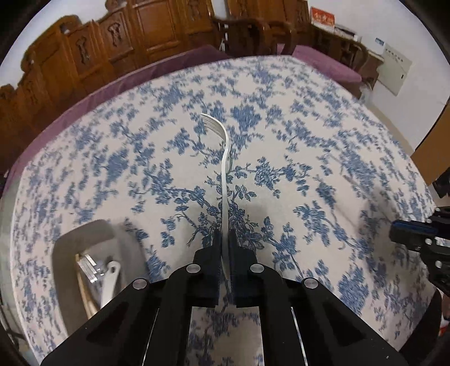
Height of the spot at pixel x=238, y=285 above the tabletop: 101 millimeters
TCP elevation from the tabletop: 53 millimeters
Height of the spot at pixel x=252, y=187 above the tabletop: 0 millimeters
